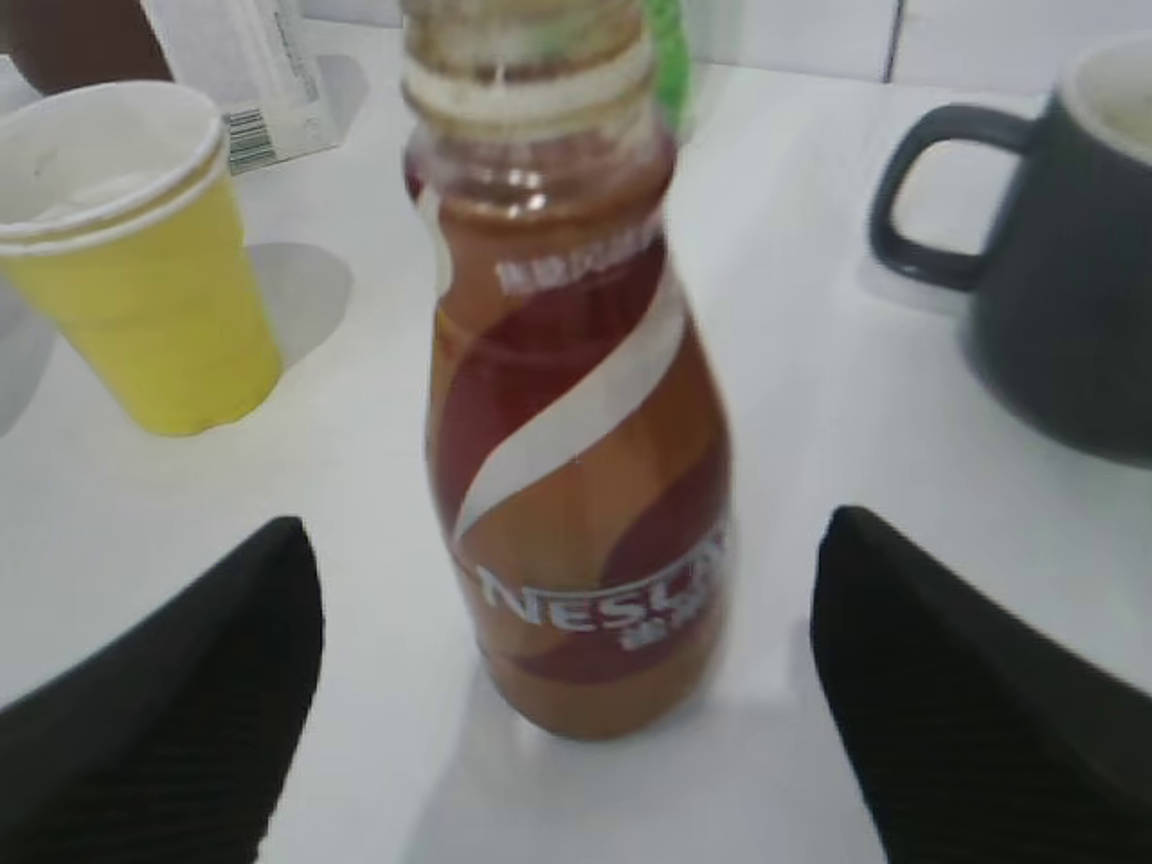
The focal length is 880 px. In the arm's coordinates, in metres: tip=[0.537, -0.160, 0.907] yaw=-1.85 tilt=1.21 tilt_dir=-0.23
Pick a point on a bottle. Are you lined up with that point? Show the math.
Bottle: at (576, 414)
Spot straight below the gripper: (571, 584)
Offset right in the picture: about 0.004 m
Offset up in the picture: about 0.008 m
Picture right, in the arm's axes = (cos(yaw), sin(yaw)) = (cos(-1.85), sin(-1.85)) = (-0.276, -0.961)
Picture up, in the arm's axes = (-sin(yaw), cos(yaw)) = (0.961, -0.276)
Move = offset right * picture right + offset up * picture up = 0.004 * (-0.276, -0.961) + 0.008 * (0.961, -0.276) = (0.007, -0.006) m
Goal = tip + move = (0.537, -0.160) + (0.007, -0.006) = (0.544, -0.166) m
Distance to move = sqrt(0.007^2 + (-0.006)^2) = 0.009 m
Lined up (within 0.02 m)? 0.009 < 0.02, so yes
